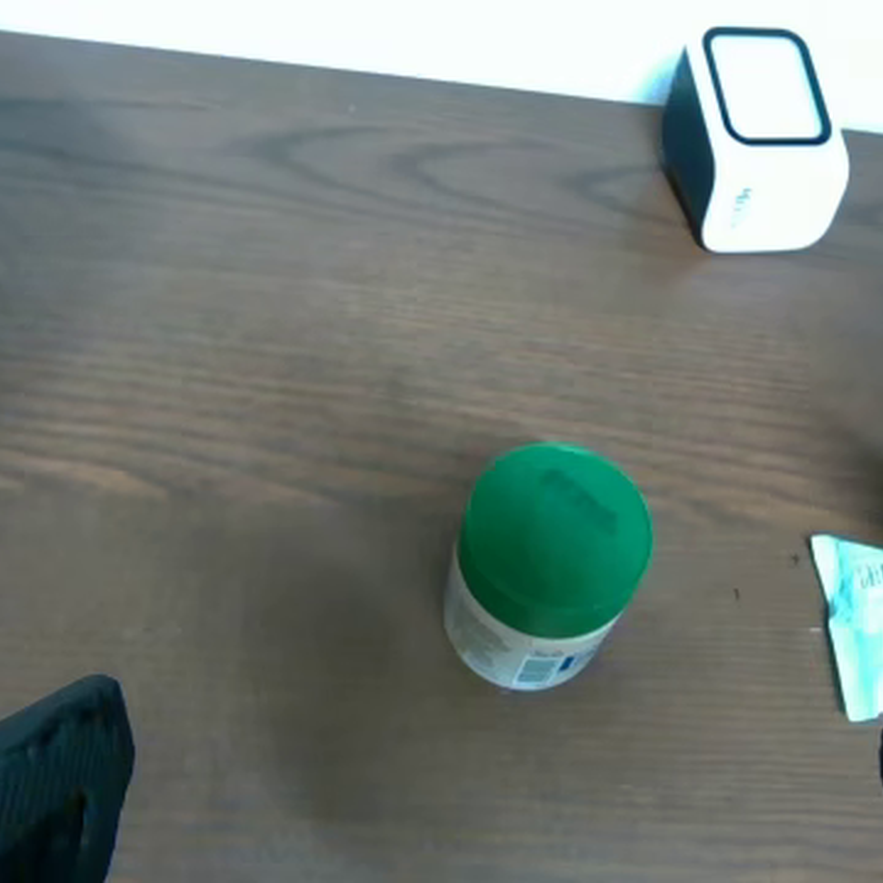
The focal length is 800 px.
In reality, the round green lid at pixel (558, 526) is 0.062 m wide.
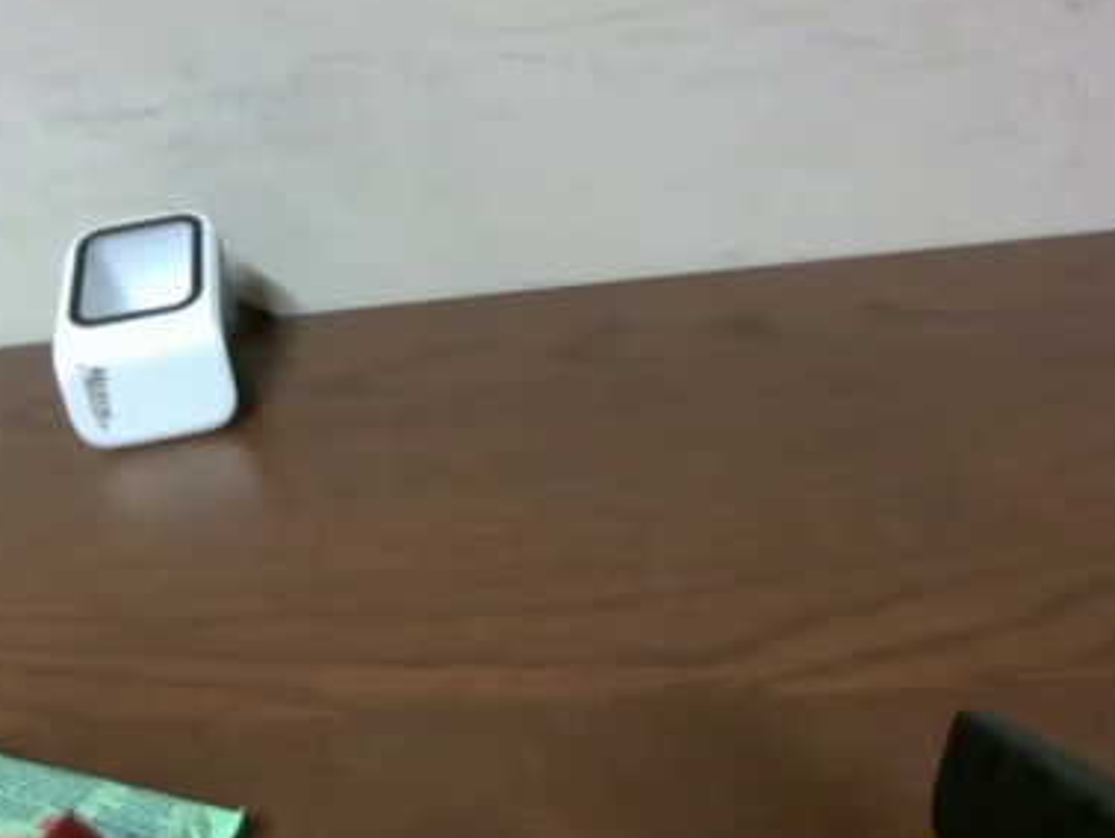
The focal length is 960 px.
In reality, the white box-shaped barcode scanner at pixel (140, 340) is 0.088 m wide.
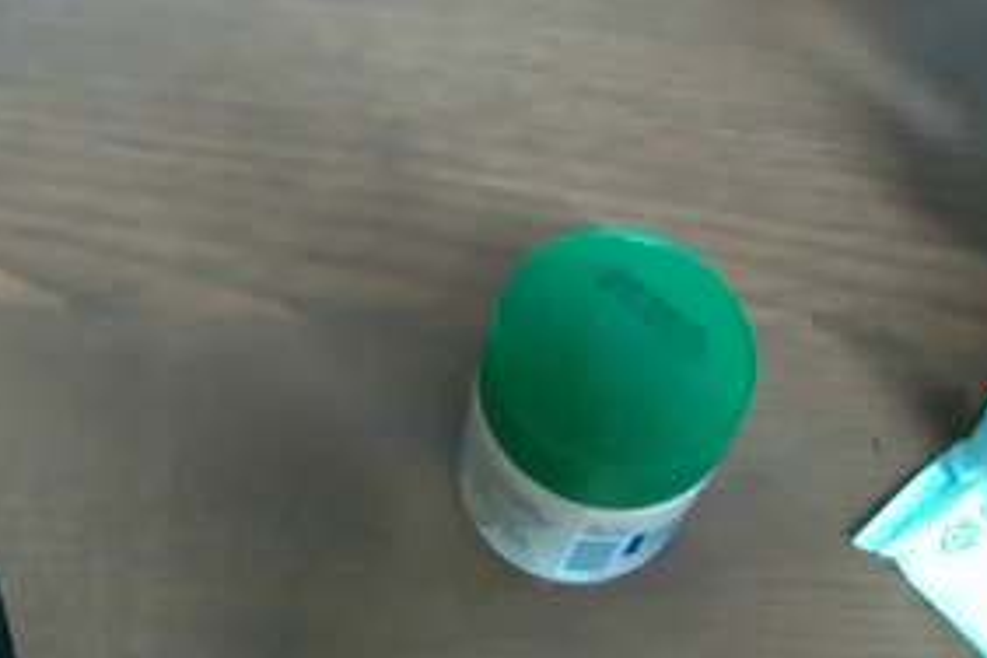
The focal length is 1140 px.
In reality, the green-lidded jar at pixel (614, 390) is 0.060 m wide.
